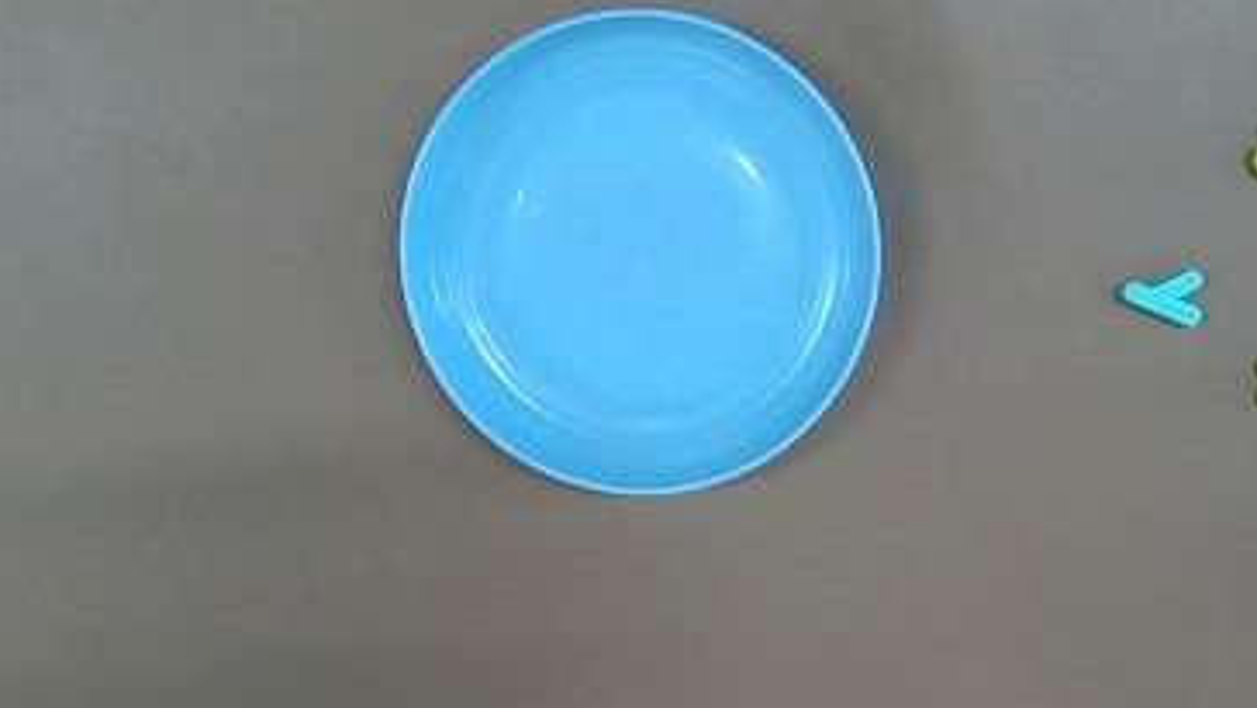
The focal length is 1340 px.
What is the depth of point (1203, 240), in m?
0.57
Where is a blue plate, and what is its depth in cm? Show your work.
Pixel: (644, 250)
Opposite edges: (398, 253), (882, 253)
Apparent span = 882 - 398 = 484 px
Physical span: about 19.9 cm
Depth = focal length * physical span / apparent span = 1340 * 19.9 / 484 = 55.1 cm
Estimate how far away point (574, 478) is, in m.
0.57
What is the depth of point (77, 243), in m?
0.58
